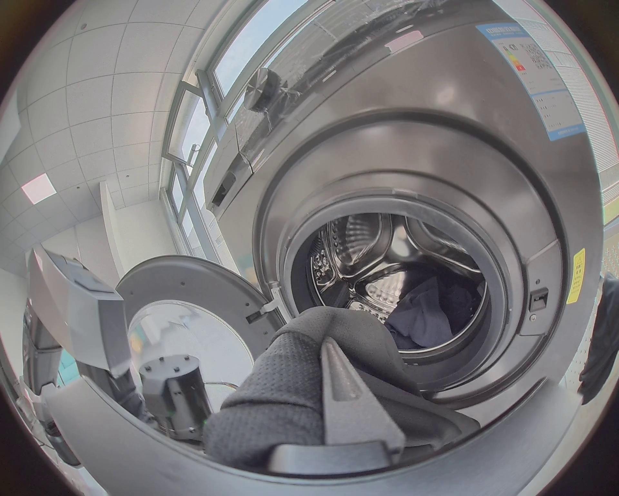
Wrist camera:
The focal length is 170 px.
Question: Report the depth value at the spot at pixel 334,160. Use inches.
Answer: 6.4 in

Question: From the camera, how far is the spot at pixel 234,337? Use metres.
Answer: 0.280 m

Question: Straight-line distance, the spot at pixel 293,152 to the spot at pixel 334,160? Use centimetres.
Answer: 5.0 cm

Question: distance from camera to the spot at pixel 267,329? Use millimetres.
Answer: 295 mm

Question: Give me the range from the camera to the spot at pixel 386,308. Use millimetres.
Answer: 501 mm

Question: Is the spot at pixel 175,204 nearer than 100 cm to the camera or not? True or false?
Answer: False

